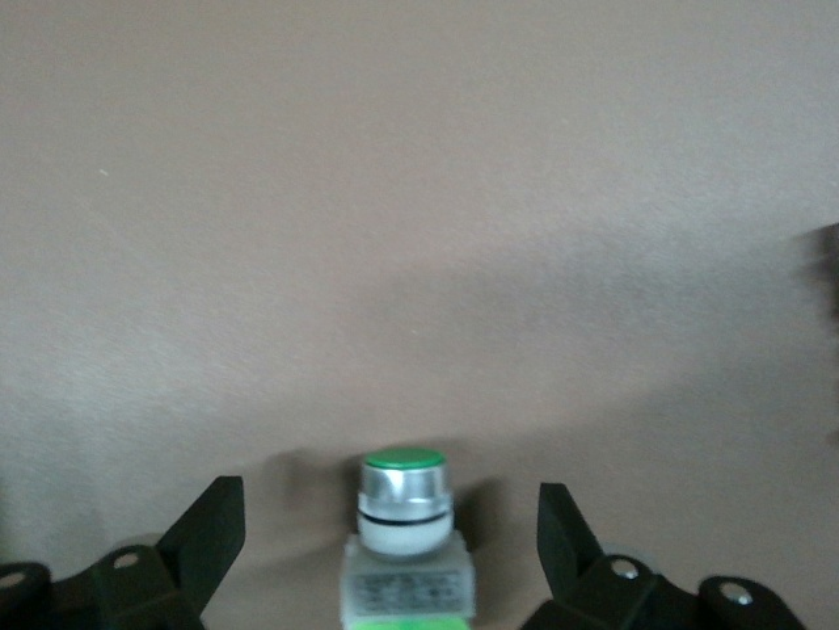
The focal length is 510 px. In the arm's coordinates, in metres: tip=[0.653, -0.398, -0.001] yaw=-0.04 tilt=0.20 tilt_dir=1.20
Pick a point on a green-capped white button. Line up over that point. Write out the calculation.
Green-capped white button: at (403, 520)
Where the gripper would land: (391, 513)
Gap right in the image ≈ 0.004 m
Gap up in the image ≈ 0.004 m
Image right, in the arm's axes = (cos(yaw), sin(yaw)) = (cos(-0.04), sin(-0.04)) = (0.999, -0.040)
Image up, in the arm's axes = (-sin(yaw), cos(yaw)) = (0.040, 0.999)
Move = gap right × image right + gap up × image up = 0.004 × (0.999, -0.040) + 0.004 × (0.040, 0.999) = (0.004, 0.004) m
Goal = tip + move = (0.653, -0.398) + (0.004, 0.004) = (0.657, -0.394) m
Length of the move = √(0.004² + 0.004²) = 0.006 m
Lined up before the move (within 0.02 m)? 0.006 < 0.02, so yes
